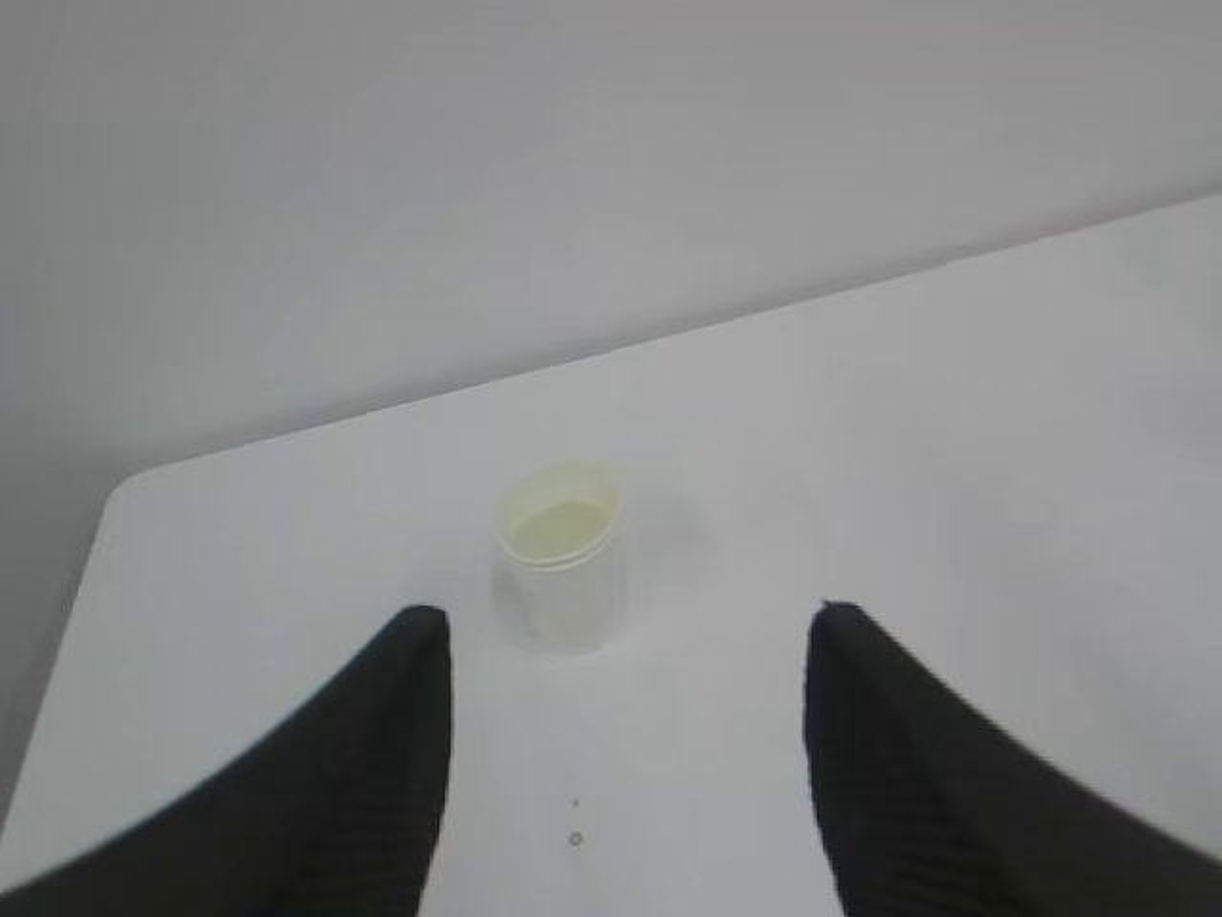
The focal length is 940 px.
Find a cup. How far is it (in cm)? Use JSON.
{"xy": [558, 524], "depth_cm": 52.3}
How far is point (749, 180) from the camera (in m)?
0.682
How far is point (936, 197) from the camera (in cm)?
73.2
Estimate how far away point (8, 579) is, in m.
0.766
